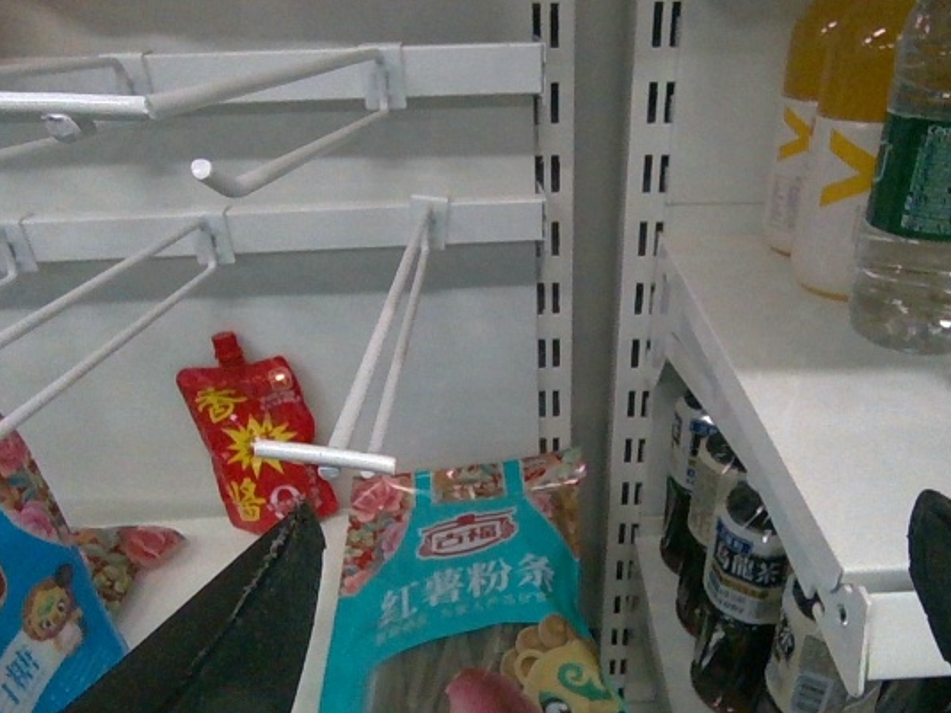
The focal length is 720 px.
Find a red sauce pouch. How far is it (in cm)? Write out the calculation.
Pixel: (240, 400)
Edges: (208, 449), (307, 411)
Span in the image = sqrt((307 - 208)**2 + (449 - 411)**2) = 106 px
Physical span ~ 8.6 cm
Distance from the camera = focal length * physical span / span in the image = 720 * 8.6 / 106 = 58.4 cm
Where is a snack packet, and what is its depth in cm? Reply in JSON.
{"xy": [463, 649], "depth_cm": 44.4}
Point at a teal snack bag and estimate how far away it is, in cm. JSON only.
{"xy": [39, 635], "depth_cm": 35.8}
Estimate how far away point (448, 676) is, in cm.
43.0
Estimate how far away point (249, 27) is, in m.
0.436
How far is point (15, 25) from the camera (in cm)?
42.3
